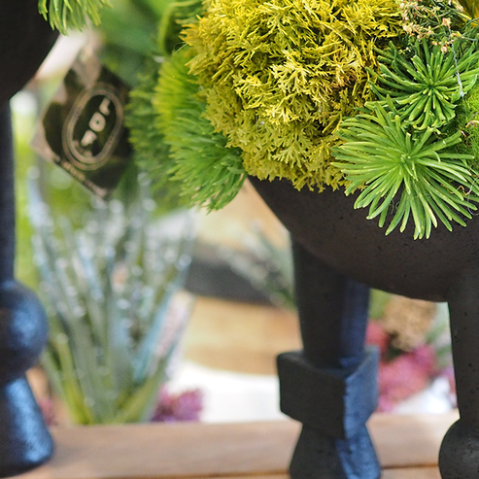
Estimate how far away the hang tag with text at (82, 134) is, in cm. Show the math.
Edge pixels: (120, 79), (66, 172)
Actual size ≈ 6.5 cm
Apparent size = √((120 - 66)² + (172 - 79)²) = 108 px
Focal length ≈ 1830 px
Distance = focal length · actual size / apparent size = 1830 · 6.5 / 108 = 110.1 cm
